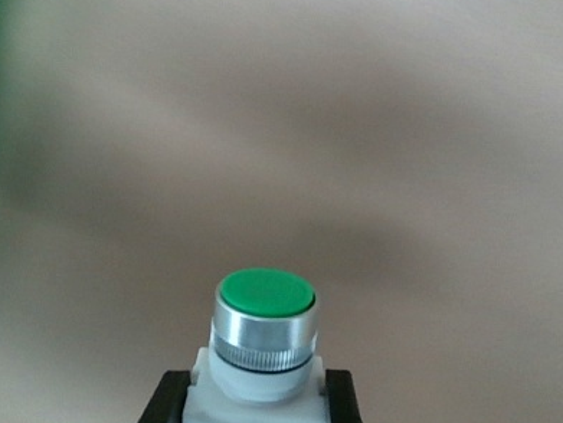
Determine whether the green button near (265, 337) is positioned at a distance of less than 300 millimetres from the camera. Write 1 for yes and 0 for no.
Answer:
1
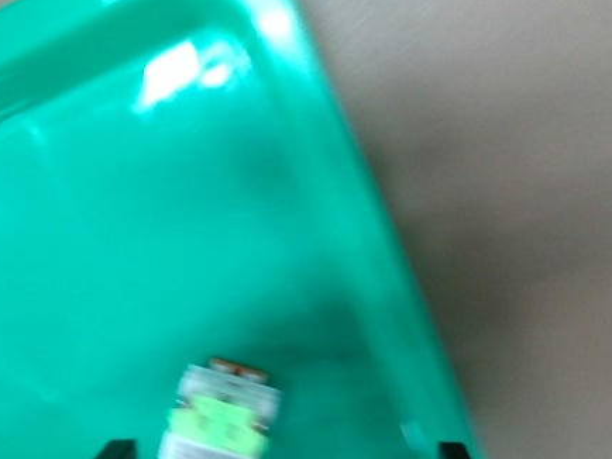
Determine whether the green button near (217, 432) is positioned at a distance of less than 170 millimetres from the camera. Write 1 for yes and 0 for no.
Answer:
0
